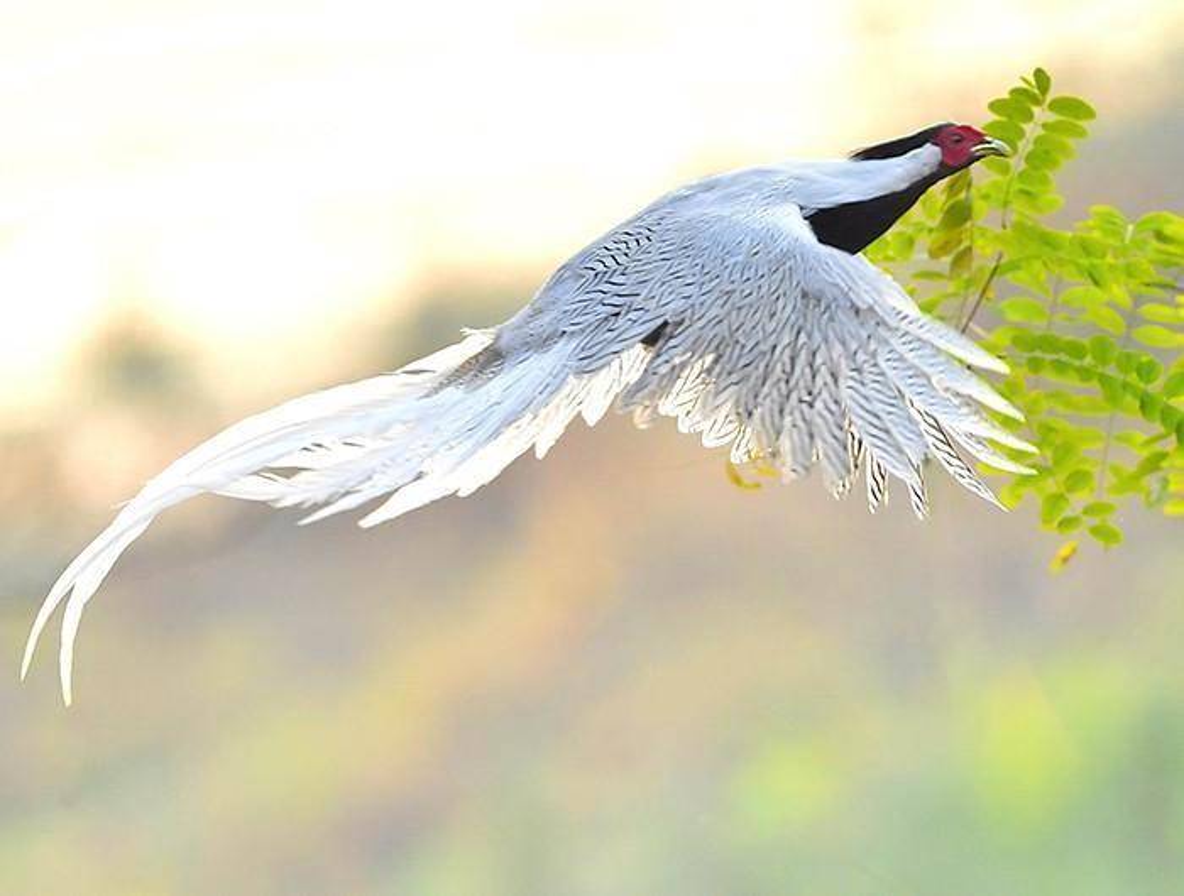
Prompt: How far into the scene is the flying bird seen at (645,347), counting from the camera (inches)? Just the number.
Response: 107.0

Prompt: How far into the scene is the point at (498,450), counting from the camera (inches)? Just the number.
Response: 104.2

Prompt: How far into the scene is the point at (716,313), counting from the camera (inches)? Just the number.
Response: 103.0

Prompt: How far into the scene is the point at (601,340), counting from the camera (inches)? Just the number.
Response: 104.1

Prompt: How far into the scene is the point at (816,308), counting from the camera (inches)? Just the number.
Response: 101.4

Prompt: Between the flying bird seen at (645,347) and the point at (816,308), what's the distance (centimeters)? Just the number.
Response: 21.7

